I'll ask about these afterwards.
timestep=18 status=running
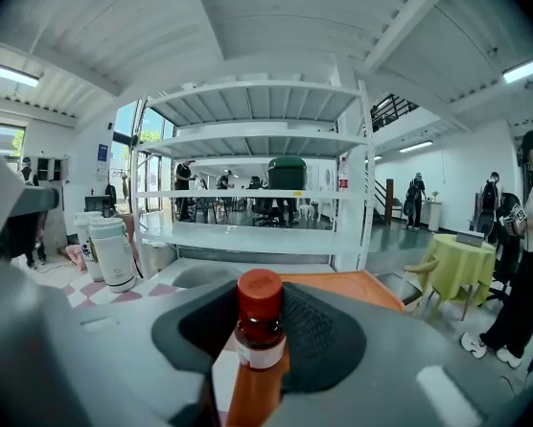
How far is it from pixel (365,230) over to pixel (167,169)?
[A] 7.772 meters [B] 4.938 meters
A
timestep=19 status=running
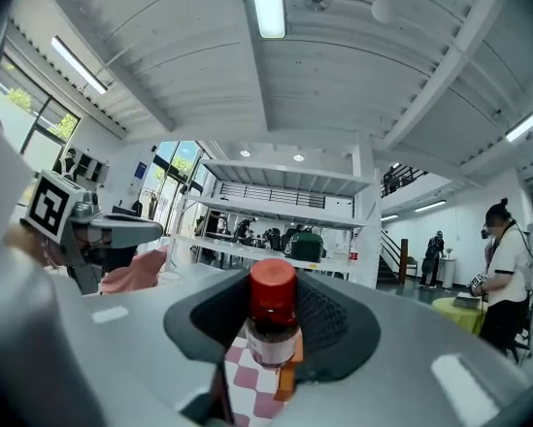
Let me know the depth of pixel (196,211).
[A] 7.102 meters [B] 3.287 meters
A
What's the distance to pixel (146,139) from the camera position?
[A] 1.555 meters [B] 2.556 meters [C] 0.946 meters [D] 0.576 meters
B
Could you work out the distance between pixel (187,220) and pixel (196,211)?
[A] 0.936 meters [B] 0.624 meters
B
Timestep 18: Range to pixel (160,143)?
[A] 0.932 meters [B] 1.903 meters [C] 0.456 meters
A
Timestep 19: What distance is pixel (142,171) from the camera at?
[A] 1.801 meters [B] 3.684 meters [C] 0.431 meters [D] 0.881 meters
B
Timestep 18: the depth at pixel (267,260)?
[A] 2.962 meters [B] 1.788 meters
B
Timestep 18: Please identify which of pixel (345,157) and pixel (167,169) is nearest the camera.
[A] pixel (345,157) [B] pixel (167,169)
A
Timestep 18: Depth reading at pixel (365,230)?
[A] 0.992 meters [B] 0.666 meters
A
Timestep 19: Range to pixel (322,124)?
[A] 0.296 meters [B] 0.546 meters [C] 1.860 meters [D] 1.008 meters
C
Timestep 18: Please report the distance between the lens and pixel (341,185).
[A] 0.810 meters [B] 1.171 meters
B
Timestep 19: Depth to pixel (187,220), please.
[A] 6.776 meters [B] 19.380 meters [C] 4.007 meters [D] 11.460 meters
A
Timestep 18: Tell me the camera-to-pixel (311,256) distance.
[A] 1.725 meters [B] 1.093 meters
A
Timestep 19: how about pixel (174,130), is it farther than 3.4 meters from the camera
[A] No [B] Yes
A
